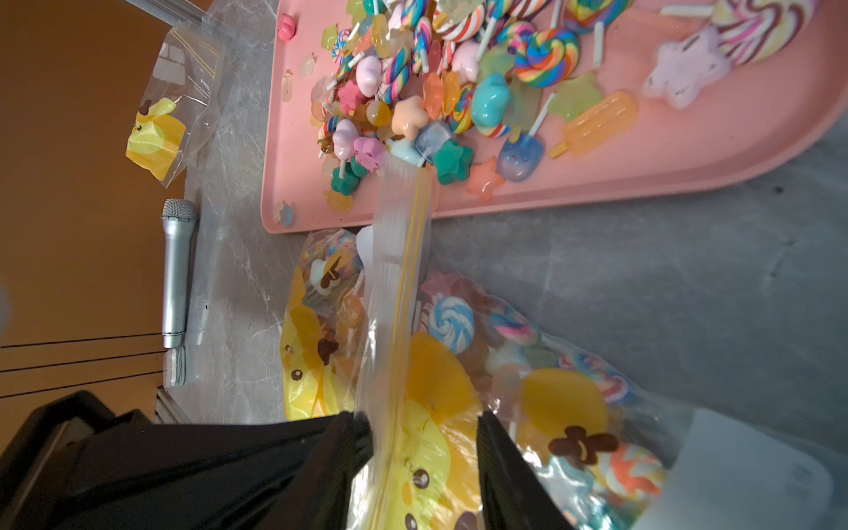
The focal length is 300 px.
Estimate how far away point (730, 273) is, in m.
0.107
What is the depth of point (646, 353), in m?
0.120
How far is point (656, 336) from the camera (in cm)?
11.8
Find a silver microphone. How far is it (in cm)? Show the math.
Location: (181, 210)
Opposite edges: (179, 199), (180, 345)
Apparent span = sqrt((180 - 179)^2 + (345 - 199)^2) = 146 px
True span: about 23.1 cm
Distance = focal length * true span / apparent span = 300 * 23.1 / 146 = 47.5 cm
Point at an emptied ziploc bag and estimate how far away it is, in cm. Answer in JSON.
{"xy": [178, 115], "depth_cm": 45.2}
